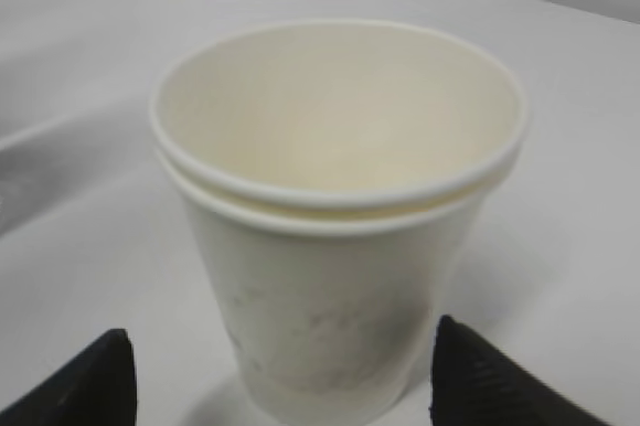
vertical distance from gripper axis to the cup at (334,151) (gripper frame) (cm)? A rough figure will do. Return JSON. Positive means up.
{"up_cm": 4}
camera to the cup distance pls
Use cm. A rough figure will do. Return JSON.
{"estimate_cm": 15}
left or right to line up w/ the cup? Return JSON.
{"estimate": "right"}
